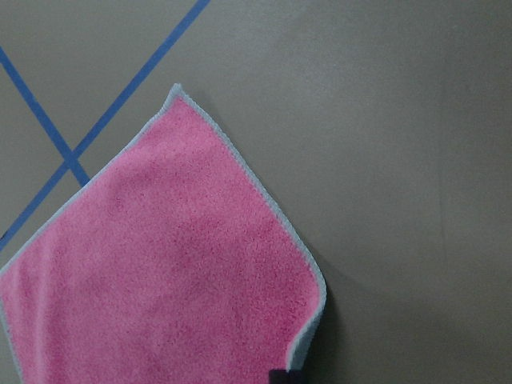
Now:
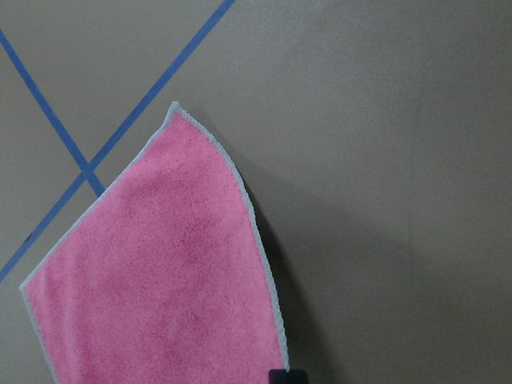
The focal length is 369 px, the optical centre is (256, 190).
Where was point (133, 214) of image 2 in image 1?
[121, 206]
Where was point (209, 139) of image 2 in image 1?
[213, 129]
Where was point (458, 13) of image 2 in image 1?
out of view
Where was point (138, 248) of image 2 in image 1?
[124, 245]
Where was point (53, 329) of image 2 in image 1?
[23, 330]
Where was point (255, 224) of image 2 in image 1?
moved
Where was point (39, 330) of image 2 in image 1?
[8, 330]
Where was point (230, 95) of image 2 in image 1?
[238, 81]
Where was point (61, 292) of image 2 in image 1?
[35, 289]
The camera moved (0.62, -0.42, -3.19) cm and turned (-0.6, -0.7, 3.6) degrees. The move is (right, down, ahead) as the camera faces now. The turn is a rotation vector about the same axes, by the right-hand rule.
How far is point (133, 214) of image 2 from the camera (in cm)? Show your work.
In image 1: (121, 206)
Lens distortion: small
With the camera's turn undone = (121, 206) rotated by (0.6, 0.7, -3.6) degrees = (127, 210)
Parallax in x = 127 − 133 = -6 px, too small to triangulate
Depth by eye ≈ 30.5 cm
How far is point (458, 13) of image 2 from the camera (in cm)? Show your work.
In image 1: out of view, so can't triangulate
Depth by eye ≈ 23.1 cm
